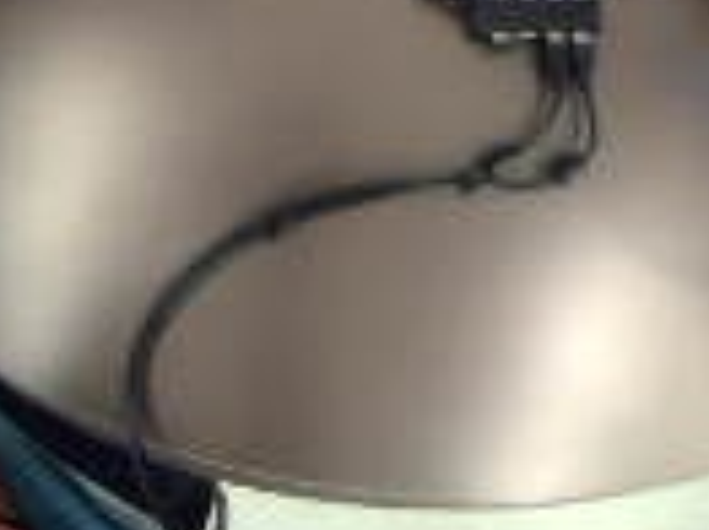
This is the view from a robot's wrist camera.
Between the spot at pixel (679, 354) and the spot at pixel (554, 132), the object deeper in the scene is the spot at pixel (679, 354).
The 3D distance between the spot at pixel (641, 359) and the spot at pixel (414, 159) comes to 23 centimetres.
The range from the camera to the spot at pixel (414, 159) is 23 centimetres.
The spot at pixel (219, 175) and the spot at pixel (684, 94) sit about 32 centimetres from each other.
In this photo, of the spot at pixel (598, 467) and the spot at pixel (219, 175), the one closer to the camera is the spot at pixel (219, 175).
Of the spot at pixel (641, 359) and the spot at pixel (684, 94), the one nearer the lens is the spot at pixel (684, 94).
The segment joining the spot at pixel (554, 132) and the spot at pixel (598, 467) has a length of 27 centimetres.
